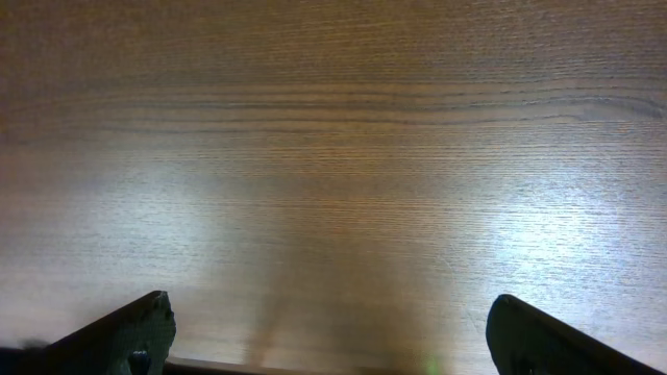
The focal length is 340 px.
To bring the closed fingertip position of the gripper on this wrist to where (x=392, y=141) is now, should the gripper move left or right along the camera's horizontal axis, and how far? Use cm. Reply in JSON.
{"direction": "right", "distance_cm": 4.7}

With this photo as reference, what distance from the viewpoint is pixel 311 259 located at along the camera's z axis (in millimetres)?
323

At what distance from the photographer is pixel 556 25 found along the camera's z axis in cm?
20.8

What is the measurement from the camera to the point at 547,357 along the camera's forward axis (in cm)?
7.1

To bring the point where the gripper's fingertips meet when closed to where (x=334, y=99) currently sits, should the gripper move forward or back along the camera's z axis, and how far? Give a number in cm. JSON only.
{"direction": "forward", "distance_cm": 15.8}

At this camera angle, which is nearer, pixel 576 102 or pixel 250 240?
pixel 576 102

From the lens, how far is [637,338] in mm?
298

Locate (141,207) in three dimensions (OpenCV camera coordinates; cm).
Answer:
(-18.7, 2.1, 33.2)

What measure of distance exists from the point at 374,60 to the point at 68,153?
29.8 centimetres

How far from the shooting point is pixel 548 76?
0.725ft

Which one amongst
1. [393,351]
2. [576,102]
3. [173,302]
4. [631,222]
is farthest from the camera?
[173,302]

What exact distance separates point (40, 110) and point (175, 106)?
138 millimetres

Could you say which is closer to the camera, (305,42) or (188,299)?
(305,42)

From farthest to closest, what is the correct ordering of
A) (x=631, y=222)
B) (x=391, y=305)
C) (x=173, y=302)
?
(x=173, y=302), (x=391, y=305), (x=631, y=222)

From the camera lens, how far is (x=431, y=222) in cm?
28.3

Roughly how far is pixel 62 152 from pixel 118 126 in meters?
0.076

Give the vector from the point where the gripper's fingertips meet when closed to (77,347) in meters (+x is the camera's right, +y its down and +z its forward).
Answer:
(-0.047, -0.005, -0.033)

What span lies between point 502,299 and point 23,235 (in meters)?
0.494

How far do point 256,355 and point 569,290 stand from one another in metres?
0.336

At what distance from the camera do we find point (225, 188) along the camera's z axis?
0.305 metres

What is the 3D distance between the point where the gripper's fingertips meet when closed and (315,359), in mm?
338

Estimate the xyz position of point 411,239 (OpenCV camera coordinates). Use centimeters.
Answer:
(7.0, 4.6, 29.4)

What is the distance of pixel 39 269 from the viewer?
1.327 feet

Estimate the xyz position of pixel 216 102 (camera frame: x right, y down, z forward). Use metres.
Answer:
(-0.091, -0.067, 0.270)

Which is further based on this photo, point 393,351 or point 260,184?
point 393,351

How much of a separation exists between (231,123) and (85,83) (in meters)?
0.132

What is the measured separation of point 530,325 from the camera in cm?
7.6
